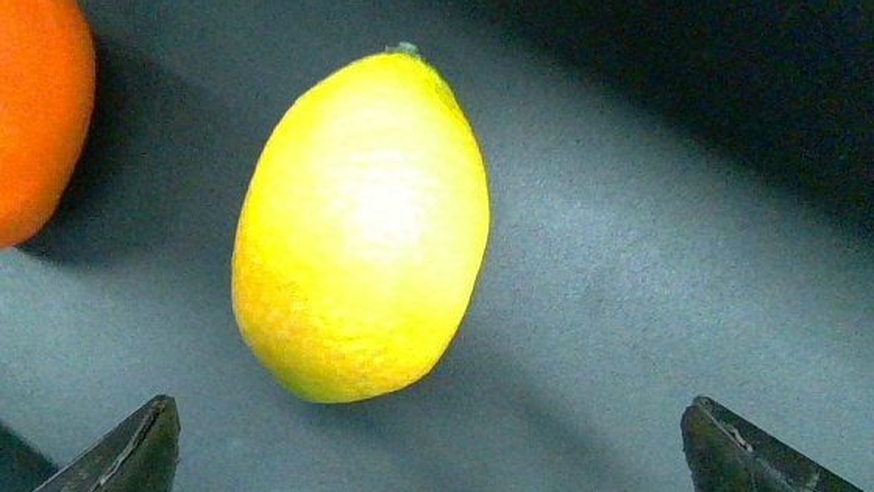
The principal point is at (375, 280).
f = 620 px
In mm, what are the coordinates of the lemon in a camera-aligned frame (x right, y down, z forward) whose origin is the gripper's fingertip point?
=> (-11, -33, 24)
